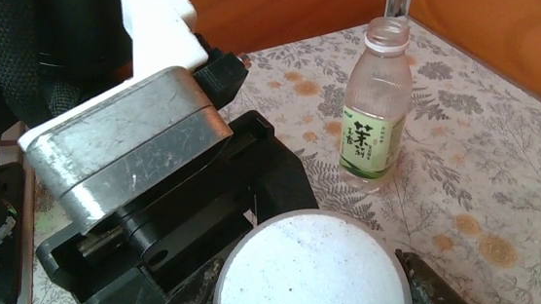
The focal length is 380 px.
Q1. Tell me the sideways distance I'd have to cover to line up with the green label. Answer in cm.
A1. Right: 6.7 cm.

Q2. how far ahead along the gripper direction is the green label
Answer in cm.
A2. 28.1 cm.

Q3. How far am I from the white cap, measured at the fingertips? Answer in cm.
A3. 2.2 cm.

